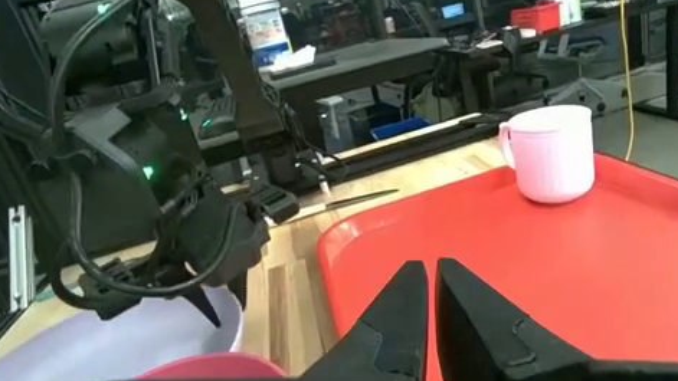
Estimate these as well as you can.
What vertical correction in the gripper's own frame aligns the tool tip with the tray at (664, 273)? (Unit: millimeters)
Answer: Down by 129 mm.
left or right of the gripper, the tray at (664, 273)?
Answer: Right.
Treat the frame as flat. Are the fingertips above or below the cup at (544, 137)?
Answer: Below.
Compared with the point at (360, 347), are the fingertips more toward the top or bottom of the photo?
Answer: Top.
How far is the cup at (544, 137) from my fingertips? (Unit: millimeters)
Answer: 409 mm.
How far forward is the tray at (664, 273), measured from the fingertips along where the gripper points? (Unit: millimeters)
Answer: 228 mm.
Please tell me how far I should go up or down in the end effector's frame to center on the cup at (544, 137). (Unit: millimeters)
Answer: Down by 53 mm.
